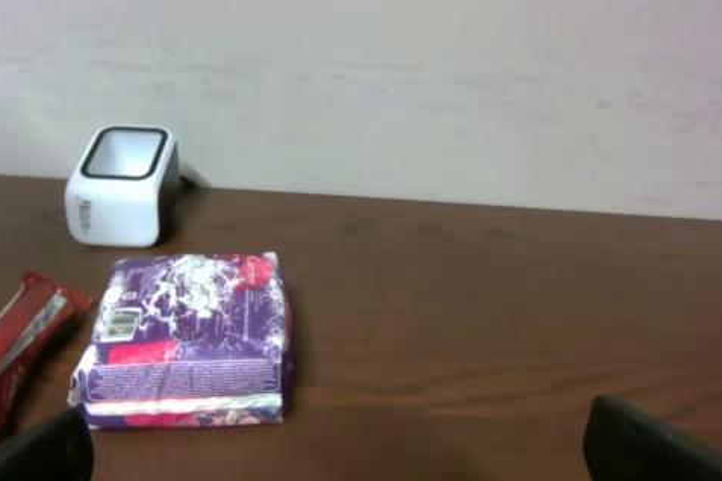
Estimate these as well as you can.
[request] Is the purple snack pack wider than a width of 2 inches?
[reply] Yes
[request] Toward the white barcode scanner, does the purple snack pack need to move up or down in the image?
[reply] up
[request] If the purple snack pack is the reference, is the white barcode scanner farther from the camera or closer?
[reply] farther
[request] which way must the white barcode scanner travel sideways to end up centred in the photo?
[reply] right
